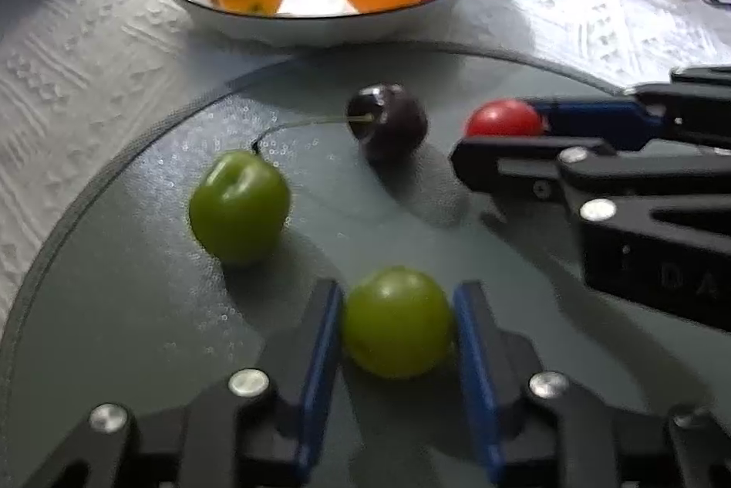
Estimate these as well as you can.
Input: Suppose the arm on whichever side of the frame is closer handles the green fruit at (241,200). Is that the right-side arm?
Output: no
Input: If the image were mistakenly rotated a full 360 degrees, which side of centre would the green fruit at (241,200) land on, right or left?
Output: left
